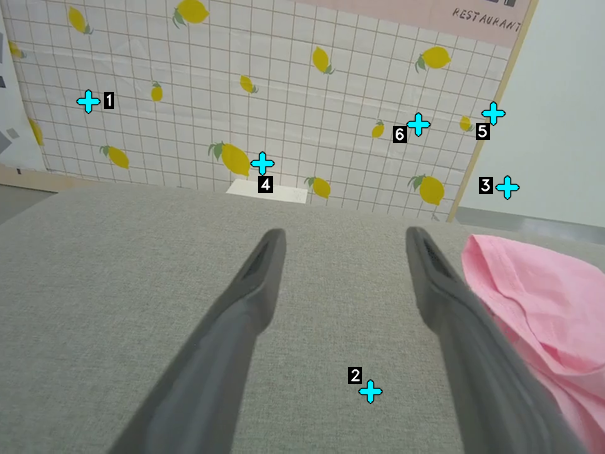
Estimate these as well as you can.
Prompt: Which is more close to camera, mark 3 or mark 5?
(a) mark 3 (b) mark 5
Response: b

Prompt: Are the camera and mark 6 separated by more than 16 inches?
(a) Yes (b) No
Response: a

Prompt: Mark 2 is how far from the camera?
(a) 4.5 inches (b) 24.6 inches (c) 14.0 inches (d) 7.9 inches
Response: d

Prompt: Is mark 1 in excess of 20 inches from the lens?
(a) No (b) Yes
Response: b

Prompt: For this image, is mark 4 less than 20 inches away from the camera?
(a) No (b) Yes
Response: a

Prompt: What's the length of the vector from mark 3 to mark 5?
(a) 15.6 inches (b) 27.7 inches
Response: a

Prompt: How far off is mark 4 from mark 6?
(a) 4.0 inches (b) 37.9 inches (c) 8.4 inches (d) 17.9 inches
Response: d

